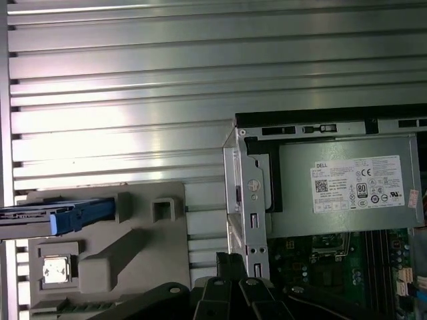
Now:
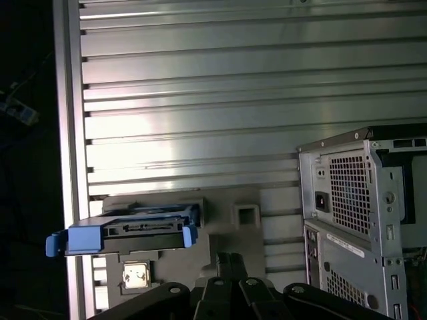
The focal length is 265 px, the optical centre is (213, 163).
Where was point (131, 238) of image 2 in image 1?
[5, 226]
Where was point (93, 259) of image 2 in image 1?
[16, 254]
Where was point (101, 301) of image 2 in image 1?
[23, 296]
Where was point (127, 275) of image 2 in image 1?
[47, 270]
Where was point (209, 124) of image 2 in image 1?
[135, 119]
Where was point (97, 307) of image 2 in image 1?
[20, 302]
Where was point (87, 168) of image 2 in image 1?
[14, 162]
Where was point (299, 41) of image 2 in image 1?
[227, 36]
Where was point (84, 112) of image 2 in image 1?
[11, 107]
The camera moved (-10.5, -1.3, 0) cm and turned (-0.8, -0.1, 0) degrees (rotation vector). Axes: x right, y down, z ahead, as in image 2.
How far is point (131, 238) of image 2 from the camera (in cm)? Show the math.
Same point in image 1: (5, 226)
Lens distortion: small
With the camera's turn undone = (5, 226) rotated by (0.8, 0.1, 0) degrees = (6, 222)
Shift in x = 6 - 131 = -125 px
Pixels from centre = 6 - 213 = -207 px
Depth = (focal length * move right - pixels from centre * move ahead) / shift = (265 * (-10.5) - (-207) * 0) / (-125) = (-2782.5 - 0) / (-125) = -2782.5 / (-125) = 22.3 cm
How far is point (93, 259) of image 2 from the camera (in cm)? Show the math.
Same point in image 1: (16, 254)
Lens distortion: small
With the camera's turn undone = (16, 254) rotated by (0.8, 0.1, 0) degrees = (18, 250)
Shift in x = 18 - 93 = -75 px
Pixels from centre = 18 - 213 = -195 px
Depth = (focal length * move right - pixels from centre * move ahead) / shift = (265 * (-10.5) - (-195) * 0) / (-75) = (-2782.5 - 0) / (-75) = -2782.5 / (-75) = 37.1 cm
